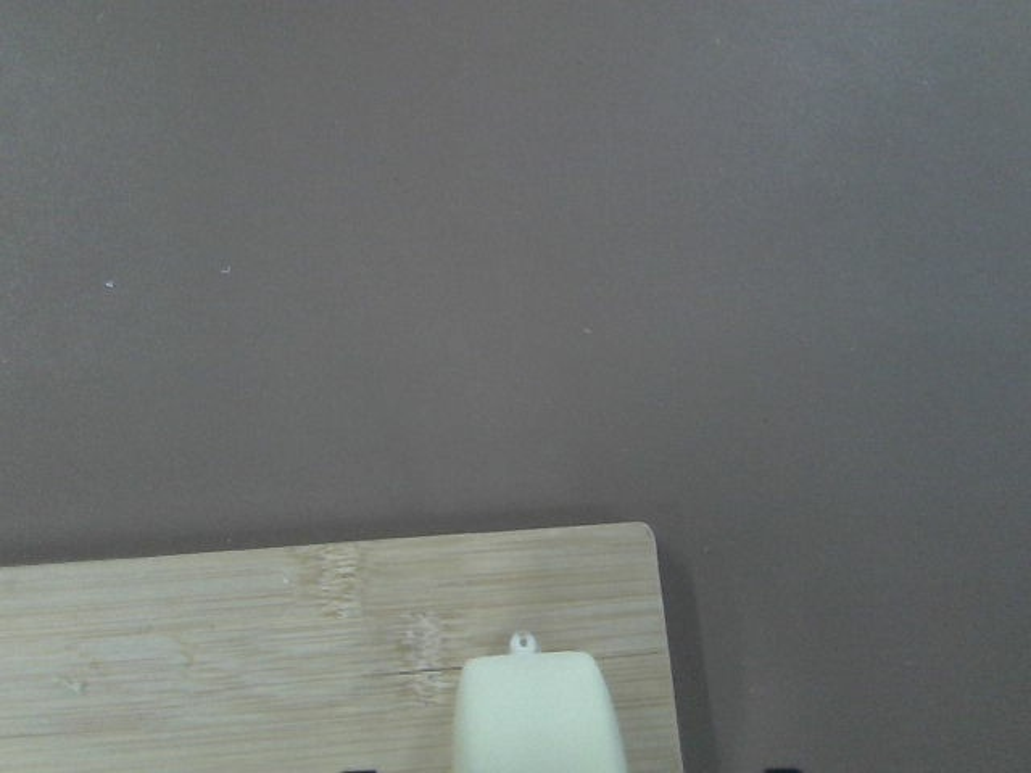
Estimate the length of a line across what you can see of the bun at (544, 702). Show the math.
Physical size ≈ 3.2 cm
Edge pixels: (456, 702), (611, 702)
Apparent size = 611 − 456 = 155 px
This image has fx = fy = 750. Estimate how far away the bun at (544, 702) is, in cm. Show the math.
Distance from the camera = focal length × physical size ÷ apparent size = 750 × 3.2 ÷ 155 = 15.5 cm
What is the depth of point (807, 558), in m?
0.221
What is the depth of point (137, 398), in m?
0.227
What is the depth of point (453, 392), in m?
0.230
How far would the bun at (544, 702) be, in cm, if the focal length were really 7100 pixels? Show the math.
Distance from the camera = focal length × physical size ÷ apparent size = 7100 × 3.2 ÷ 155 = 146.6 cm
